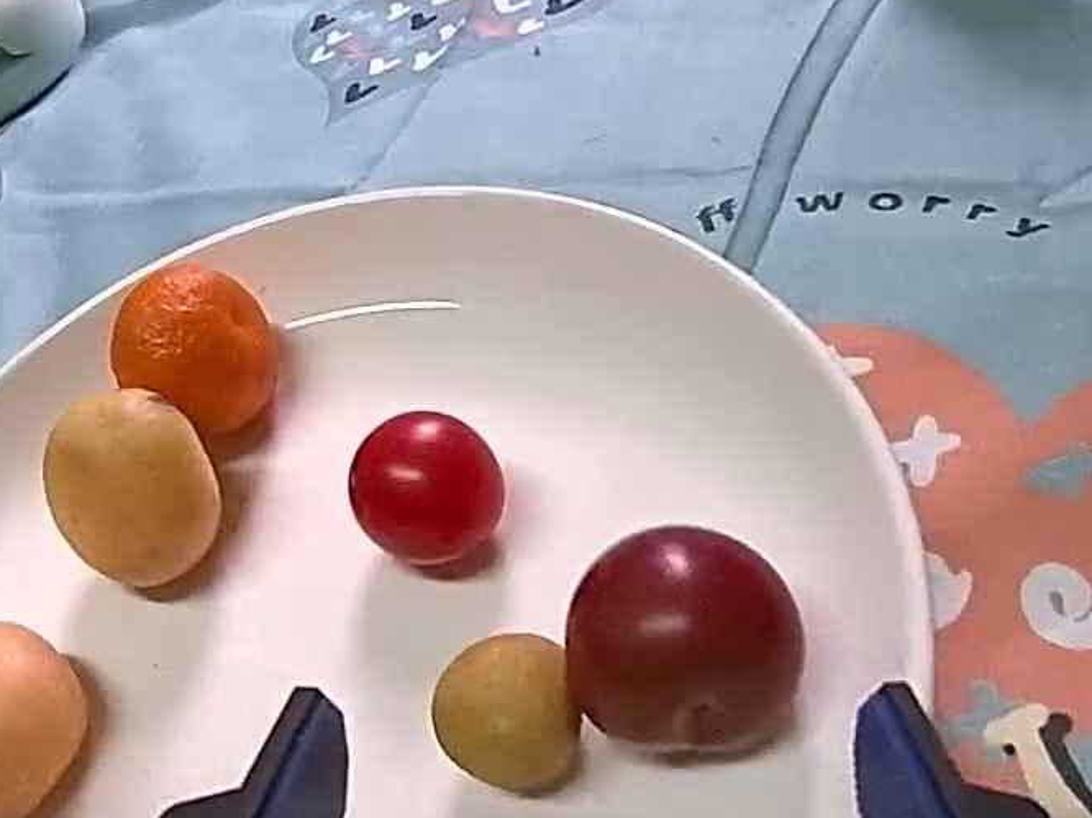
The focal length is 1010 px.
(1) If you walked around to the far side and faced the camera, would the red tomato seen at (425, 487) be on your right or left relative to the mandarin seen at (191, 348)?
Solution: left
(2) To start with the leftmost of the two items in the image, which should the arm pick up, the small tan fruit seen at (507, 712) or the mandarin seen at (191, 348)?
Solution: the mandarin
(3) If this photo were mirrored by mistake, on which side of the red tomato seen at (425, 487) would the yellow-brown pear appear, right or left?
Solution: right
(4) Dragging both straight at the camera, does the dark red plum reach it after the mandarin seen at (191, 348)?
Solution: no
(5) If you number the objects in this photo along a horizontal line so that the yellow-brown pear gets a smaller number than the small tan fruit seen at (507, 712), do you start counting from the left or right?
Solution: left
